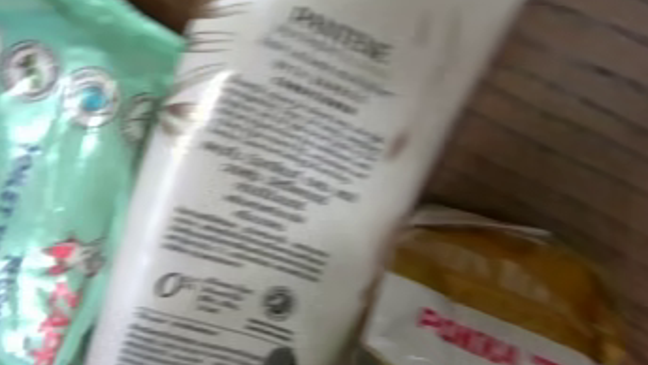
Guess how far the surface at (285, 157) is from the lens. Measure in millimetres. Reply in plain English.
=> Its depth is about 129 mm.
Guess how far the surface at (277, 151) is from the lens. Measure in millimetres. Reply in plain English.
=> Its depth is about 129 mm.
Guess how far the surface at (419, 51) is from the lens. Measure in millimetres. Reply in plain English.
=> Its depth is about 126 mm.
Guess how far the surface at (377, 66) is from the lens. Measure in millimetres. Reply in plain English.
=> Its depth is about 126 mm.
Guess how far the surface at (643, 126) is from the lens. Measure in millimetres. Reply in plain English.
=> Its depth is about 146 mm.
Guess how far the surface at (502, 360) is from the lens. Measure in millimetres. Reply in plain English.
=> Its depth is about 139 mm.
what is distance of the surface at (554, 111) to the camera
Measure in millimetres. Reply in plain English.
=> Looks like 149 mm.
